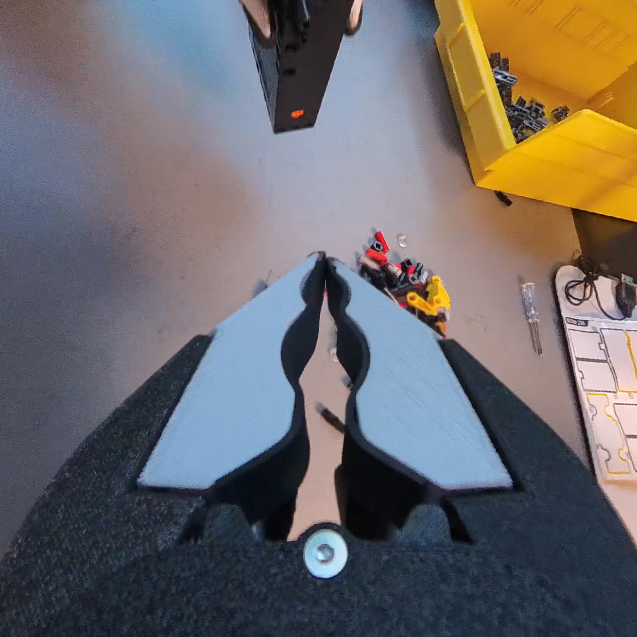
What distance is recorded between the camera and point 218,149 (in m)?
0.246

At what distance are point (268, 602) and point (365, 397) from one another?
0.129 ft

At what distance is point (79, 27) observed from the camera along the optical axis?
0.763 feet

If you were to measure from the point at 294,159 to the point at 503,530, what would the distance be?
0.258 meters

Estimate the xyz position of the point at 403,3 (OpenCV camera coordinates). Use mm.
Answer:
(90, -331, 391)

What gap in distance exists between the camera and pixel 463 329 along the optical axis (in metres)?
0.283

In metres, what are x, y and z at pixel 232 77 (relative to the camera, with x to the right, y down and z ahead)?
(-0.060, -0.170, 0.269)

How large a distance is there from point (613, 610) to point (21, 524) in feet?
0.624

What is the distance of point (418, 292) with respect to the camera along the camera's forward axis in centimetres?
26.5

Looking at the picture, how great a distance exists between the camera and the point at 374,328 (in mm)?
99

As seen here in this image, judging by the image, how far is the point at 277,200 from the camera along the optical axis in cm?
25.2

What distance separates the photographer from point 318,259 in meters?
0.132

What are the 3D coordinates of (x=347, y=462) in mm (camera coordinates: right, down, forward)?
(6, 30, 83)

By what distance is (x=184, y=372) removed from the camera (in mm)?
87

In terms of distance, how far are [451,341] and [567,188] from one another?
1.153ft

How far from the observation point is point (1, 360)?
0.171 meters

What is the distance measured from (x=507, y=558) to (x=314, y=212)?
23.3 cm
